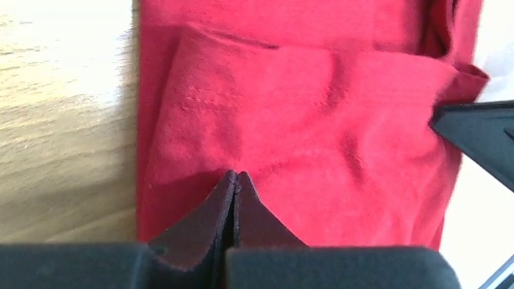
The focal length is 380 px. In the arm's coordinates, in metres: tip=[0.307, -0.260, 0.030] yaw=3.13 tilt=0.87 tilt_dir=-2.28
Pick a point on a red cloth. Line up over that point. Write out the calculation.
Red cloth: pixel (308, 23)
Going straight down, the gripper lands at: (215, 170)
Offset right in the image ≈ 0.048 m
Offset up in the image ≈ 0.060 m
Image right, in the arm's axes = (cos(yaw), sin(yaw)) = (cos(3.13), sin(3.13)) = (-1.000, 0.012)
Image up, in the arm's axes = (-sin(yaw), cos(yaw)) = (-0.012, -1.000)
Move = offset right × image right + offset up × image up = 0.048 × (-1.000, 0.012) + 0.060 × (-0.012, -1.000) = (-0.049, -0.059) m
Target = tip + move = (0.307, -0.260) + (-0.049, -0.059) = (0.258, -0.319) m
Distance to move = √((-0.049)² + (-0.059)²) = 0.077 m
Lined up before moving (within 0.02 m)? 0.077 ≥ 0.02, so no
